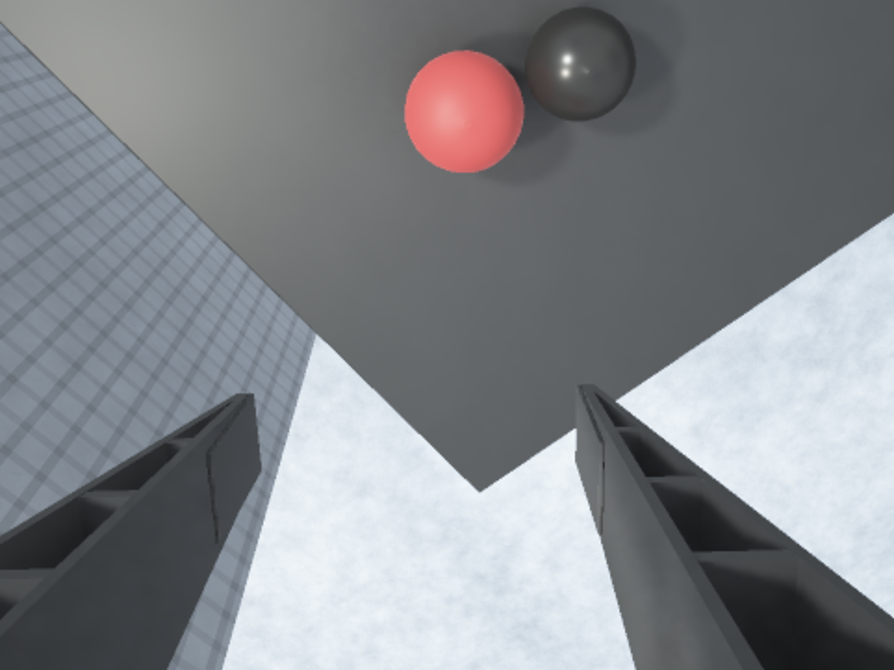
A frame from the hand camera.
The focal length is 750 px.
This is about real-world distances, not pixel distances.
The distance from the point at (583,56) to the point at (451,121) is 83 mm.
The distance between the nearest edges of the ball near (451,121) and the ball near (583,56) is 6 mm.
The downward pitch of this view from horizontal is 63°.
